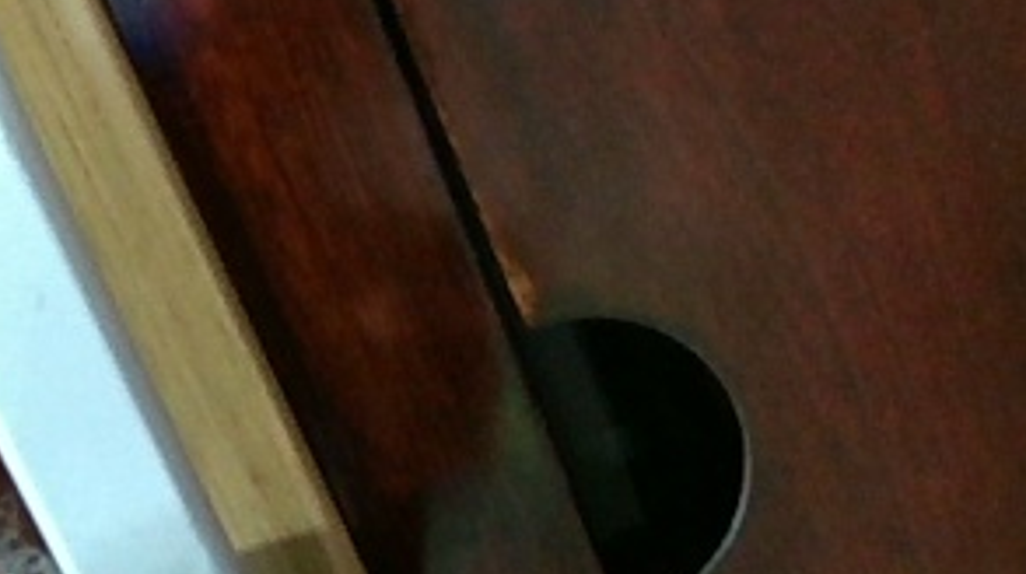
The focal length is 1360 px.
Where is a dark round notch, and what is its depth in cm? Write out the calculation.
Position in the image: (653, 446)
Endpoints: (567, 481), (738, 417)
Apparent size = √((738 − 567)² + (481 − 417)²) = 183 px
Physical size ≈ 2.2 cm
Depth = focal length × physical size ÷ apparent size = 1360 × 2.2 ÷ 183 = 16.3 cm
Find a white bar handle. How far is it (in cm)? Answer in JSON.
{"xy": [57, 393], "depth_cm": 11.7}
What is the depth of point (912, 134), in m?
0.156
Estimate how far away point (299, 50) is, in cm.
14.7
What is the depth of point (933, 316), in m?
0.162
